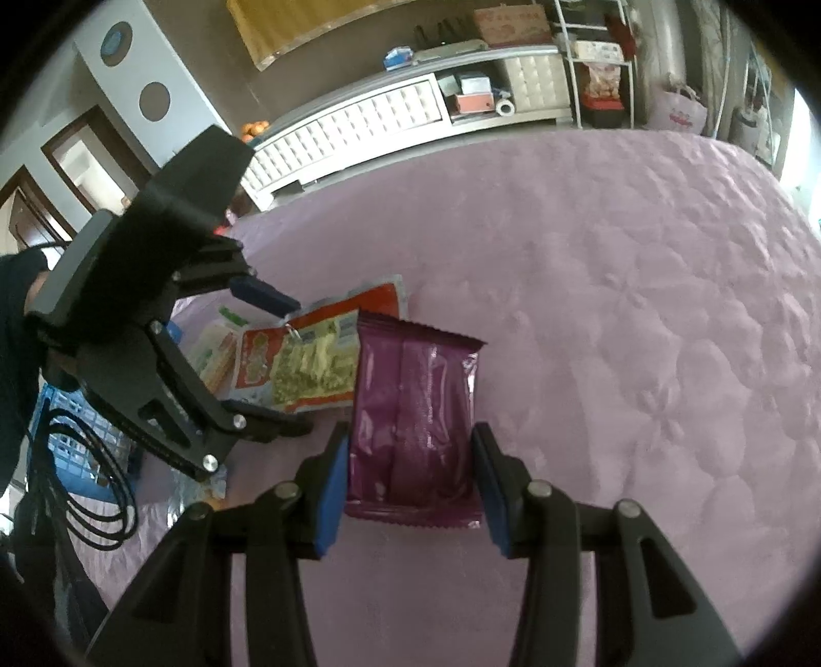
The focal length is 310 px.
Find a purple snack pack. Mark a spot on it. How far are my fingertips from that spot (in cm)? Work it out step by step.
Where the fingertips would meet: at (414, 435), depth ≈ 12.9 cm
Purple snack pack: at (411, 411), depth ≈ 11.1 cm
Forward = object depth - fingertip depth = 11.1 - 12.9 = -1.8 cm
Right of the fingertips ≈ -0.1 cm
Down from the fingertips ≈ -1.4 cm
Total distance = √(forward² + right² + down²) = √((-1.8)² + (-0.1)² + (-1.4)²) = 2.3 cm
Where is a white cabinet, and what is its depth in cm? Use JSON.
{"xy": [359, 123], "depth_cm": 110.2}
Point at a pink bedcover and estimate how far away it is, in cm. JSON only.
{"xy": [616, 308], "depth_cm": 14.3}
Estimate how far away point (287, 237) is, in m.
0.303
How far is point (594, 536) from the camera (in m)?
0.059
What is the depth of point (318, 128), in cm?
110.9
